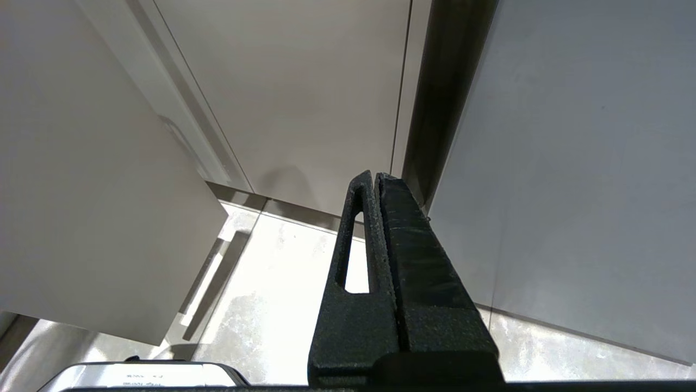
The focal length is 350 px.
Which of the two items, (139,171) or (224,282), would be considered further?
(224,282)

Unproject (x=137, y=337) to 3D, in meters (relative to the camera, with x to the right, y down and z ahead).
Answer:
(-0.361, 0.238, 0.596)

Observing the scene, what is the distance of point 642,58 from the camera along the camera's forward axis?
23.4 centimetres

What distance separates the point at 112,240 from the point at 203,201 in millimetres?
207

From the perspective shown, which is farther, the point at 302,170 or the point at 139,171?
the point at 302,170

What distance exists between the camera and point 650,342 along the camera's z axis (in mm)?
646

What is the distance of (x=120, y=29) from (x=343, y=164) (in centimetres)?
37.2

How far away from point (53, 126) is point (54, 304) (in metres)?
0.22

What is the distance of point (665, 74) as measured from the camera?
0.776 ft

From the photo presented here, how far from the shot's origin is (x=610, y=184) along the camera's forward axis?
33.5cm

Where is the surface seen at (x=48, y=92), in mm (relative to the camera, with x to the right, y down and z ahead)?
(-313, -109, 363)

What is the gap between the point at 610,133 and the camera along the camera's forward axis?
288 millimetres

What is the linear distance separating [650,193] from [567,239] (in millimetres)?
123

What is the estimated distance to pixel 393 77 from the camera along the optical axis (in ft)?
1.35

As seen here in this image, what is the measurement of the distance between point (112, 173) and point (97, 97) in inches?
3.98

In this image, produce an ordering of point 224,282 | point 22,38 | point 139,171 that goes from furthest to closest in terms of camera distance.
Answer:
point 224,282 > point 139,171 > point 22,38

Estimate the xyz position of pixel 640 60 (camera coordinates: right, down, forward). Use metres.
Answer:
(0.196, -0.092, 0.234)

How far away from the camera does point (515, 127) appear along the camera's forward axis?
1.039 feet

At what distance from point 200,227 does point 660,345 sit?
2.951ft

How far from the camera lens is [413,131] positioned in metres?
0.51

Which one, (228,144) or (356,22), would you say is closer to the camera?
(356,22)

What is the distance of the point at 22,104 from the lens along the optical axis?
344 mm

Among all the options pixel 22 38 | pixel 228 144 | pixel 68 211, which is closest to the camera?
pixel 22 38
